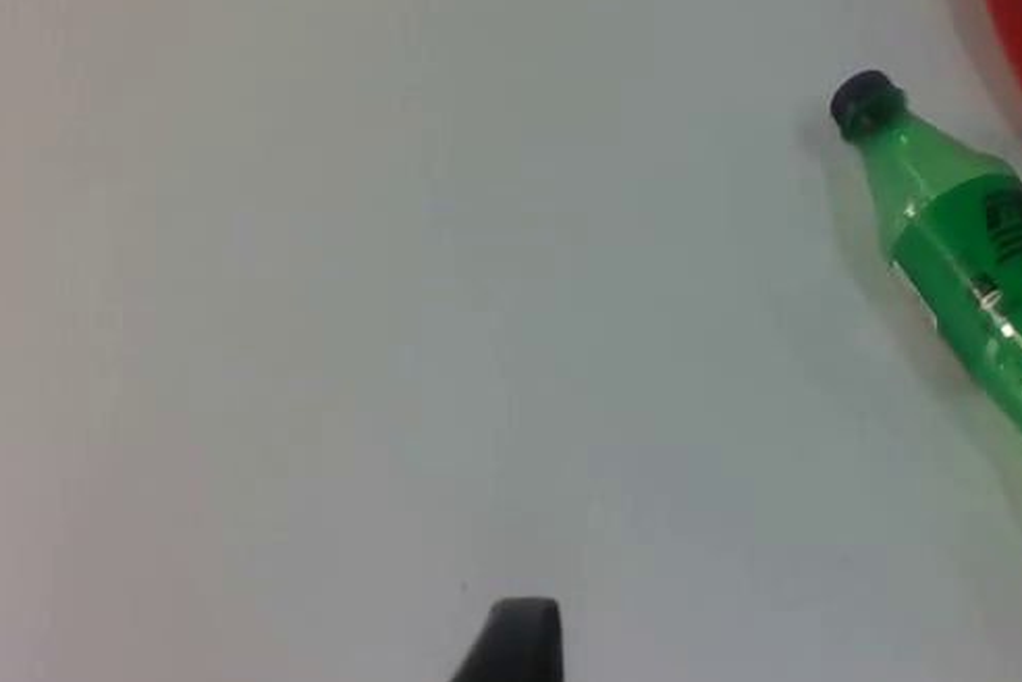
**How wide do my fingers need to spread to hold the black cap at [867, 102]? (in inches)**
Roughly 1.1 in.

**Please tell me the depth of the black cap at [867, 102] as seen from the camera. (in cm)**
That's 55.1 cm.

